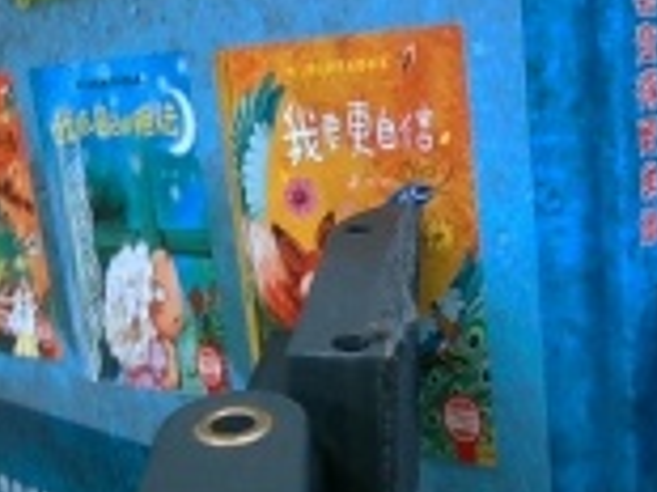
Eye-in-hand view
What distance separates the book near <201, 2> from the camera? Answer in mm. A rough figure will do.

about 129 millimetres

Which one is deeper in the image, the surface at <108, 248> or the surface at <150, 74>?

the surface at <108, 248>

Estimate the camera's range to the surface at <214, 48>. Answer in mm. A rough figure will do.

about 129 millimetres

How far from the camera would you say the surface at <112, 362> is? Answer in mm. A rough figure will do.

about 176 millimetres

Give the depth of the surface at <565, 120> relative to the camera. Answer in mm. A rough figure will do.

about 85 millimetres

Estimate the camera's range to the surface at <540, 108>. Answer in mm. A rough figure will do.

about 87 millimetres

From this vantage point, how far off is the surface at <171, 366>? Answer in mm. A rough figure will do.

about 163 millimetres

